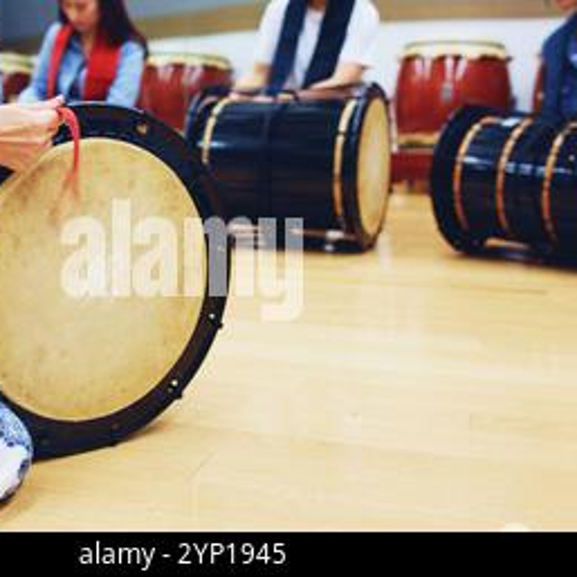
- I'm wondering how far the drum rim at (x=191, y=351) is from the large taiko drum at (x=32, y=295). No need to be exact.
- Around 32 centimetres.
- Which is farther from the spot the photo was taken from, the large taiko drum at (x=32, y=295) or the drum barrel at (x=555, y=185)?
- Probably the drum barrel.
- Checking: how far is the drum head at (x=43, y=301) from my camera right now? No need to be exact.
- The drum head at (x=43, y=301) sits about 206 centimetres away.
